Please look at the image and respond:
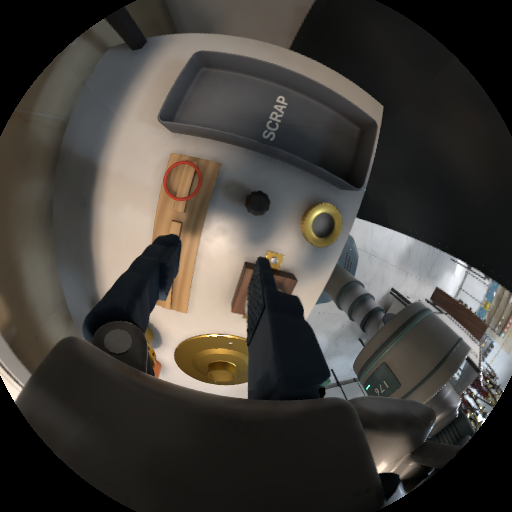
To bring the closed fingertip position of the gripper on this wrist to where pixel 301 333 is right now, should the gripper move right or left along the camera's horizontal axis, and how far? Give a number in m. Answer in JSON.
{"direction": "right", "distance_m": 0.022}

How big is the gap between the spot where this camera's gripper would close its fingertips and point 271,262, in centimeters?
7.9

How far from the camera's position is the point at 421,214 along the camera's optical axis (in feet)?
0.865

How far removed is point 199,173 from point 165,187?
0.137ft

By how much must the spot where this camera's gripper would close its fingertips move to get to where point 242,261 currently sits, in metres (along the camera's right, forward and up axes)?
(-0.014, 0.077, 0.007)

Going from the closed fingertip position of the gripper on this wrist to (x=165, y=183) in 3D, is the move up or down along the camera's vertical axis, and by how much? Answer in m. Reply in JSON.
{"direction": "up", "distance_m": 0.094}

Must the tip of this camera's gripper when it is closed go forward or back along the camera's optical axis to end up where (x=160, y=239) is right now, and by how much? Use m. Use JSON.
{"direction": "back", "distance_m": 0.036}

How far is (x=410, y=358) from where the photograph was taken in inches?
9.11

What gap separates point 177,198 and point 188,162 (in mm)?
42

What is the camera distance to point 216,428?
0.019 meters

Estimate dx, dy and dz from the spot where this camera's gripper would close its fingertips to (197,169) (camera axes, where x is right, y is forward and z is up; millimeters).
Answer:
(-59, 14, 106)

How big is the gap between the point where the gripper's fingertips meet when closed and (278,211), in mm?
95

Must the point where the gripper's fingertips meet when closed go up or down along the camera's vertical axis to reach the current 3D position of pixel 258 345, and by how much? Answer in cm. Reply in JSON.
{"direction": "down", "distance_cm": 2.6}

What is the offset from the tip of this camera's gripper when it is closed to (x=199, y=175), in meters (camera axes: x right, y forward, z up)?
(-0.057, 0.017, 0.100)

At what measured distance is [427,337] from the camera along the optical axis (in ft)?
0.756

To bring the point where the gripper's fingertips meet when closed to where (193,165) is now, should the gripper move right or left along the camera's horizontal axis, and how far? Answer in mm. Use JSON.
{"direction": "left", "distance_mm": 63}

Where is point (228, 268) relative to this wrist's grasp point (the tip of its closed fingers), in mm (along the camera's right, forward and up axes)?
(-33, 78, -3)

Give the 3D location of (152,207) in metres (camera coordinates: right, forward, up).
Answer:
(-0.130, 0.180, 0.061)

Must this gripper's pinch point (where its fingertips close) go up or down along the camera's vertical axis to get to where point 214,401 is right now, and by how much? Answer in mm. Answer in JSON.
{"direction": "down", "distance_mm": 16}

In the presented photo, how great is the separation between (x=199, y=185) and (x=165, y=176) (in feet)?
0.138
